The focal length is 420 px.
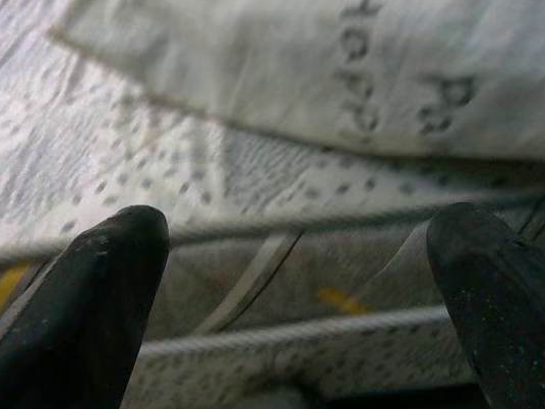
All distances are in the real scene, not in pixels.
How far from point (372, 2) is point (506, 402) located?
15.3 centimetres

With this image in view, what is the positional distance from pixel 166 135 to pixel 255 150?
67 mm

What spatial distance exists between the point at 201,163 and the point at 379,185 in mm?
111

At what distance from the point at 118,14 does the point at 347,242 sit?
0.200 meters

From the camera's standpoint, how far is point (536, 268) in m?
0.067

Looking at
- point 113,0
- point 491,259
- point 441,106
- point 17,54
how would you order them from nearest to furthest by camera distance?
point 491,259 < point 441,106 < point 113,0 < point 17,54

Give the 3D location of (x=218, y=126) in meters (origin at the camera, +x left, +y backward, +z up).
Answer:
(0.038, -0.288, 0.054)

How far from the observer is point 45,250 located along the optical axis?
0.228 meters

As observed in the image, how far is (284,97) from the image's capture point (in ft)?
0.765

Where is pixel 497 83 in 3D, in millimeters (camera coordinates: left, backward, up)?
(-85, -155, 46)

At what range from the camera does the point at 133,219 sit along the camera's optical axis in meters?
0.087

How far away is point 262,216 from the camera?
0.748 feet

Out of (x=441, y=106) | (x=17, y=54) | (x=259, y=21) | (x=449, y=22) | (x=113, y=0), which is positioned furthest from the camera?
(x=17, y=54)

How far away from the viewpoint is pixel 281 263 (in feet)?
0.745

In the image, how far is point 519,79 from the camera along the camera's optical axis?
0.491 ft

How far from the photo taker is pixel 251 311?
0.241 m

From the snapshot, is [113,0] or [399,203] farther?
[113,0]

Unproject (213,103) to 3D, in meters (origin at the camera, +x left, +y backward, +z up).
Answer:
(0.040, -0.272, 0.067)

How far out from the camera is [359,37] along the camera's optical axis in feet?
0.585

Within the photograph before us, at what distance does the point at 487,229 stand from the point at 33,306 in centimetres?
8.2

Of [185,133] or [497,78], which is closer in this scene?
[497,78]

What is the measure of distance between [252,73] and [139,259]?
0.174 m

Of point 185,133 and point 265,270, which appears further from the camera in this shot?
point 185,133
